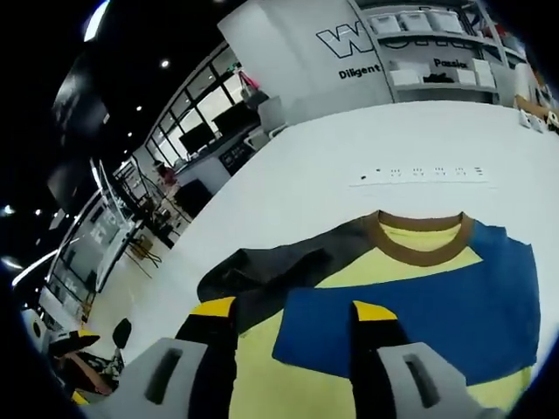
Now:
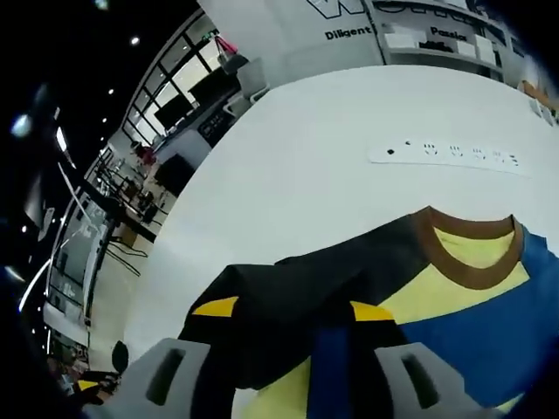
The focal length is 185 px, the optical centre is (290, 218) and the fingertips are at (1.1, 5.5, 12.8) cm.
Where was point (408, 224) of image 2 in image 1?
[360, 223]
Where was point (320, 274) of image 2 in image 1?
[296, 253]
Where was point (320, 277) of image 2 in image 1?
[295, 254]
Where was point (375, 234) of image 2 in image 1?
[336, 229]
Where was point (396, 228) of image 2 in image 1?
[350, 225]
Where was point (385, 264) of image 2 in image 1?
[340, 247]
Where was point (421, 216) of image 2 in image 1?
[371, 217]
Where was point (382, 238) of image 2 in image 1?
[340, 232]
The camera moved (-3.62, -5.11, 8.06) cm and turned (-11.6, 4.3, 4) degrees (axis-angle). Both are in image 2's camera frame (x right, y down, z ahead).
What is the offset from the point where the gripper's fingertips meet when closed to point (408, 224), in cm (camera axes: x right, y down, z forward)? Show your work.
In image 1: (360, 223)
Lens distortion: too large to triangulate
Estimated depth ≈ 14.3 cm
Right of the camera ≈ 10.7 cm
Down from the camera ≈ 0.6 cm
Offset = (right, down, depth) − fingertips = (10.7, 0.6, 14.3) − (1.1, 5.5, 12.8) = (9.6, -4.9, 1.5) cm
Would closing now pinch that exact spot? no
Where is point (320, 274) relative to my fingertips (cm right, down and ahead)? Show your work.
In image 1: (296, 253)
Lens distortion: small
Corrected for the turn = (296, 253) rotated by (11.6, -4.3, -4) degrees = (283, 215)
Parallax in y = 215 − 274 = -59 px
Pixels from centre = 215 − 218 = -3 px
Depth = (focal length × move down − pixels from centre × move ahead) / parallax = (185 × (-5.11) − (-3) × 8.06) / (-59) = (-945.35 − (-24.18)) / (-59) = -921.17 / (-59) = 15.6 cm
Right of the camera ≈ 2.7 cm
Down from the camera ≈ 4.9 cm
Offset = (right, down, depth) − fingertips = (2.7, 4.9, 15.6) − (1.1, 5.5, 12.8) = (1.6, -0.6, 2.8) cm
Would closing now pinch that exact spot? no
